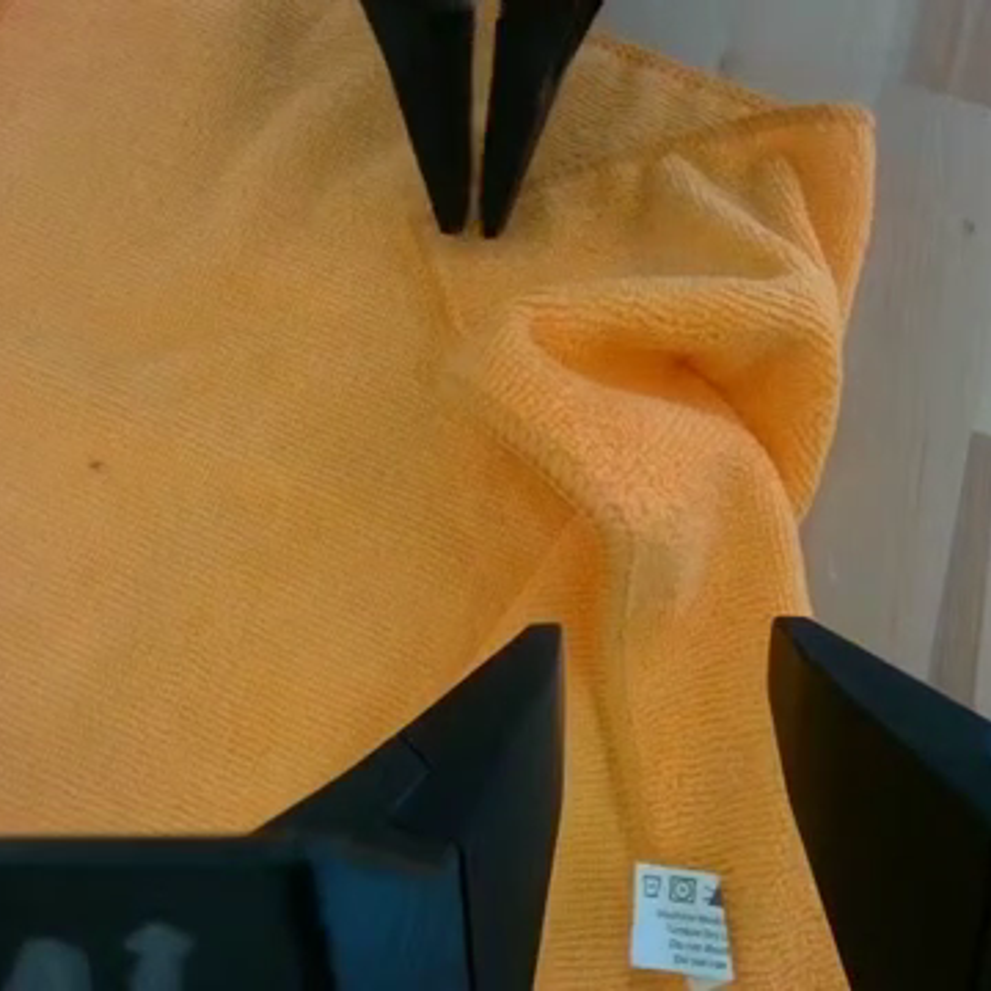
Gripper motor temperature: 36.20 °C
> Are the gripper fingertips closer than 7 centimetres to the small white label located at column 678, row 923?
no
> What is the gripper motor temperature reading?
36.20 °C
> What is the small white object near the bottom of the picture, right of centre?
It is a care label with washing symbols and printed text.
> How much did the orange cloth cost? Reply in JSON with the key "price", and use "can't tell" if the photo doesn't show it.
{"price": "can't tell"}
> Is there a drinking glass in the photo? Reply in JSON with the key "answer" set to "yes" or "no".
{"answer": "no"}
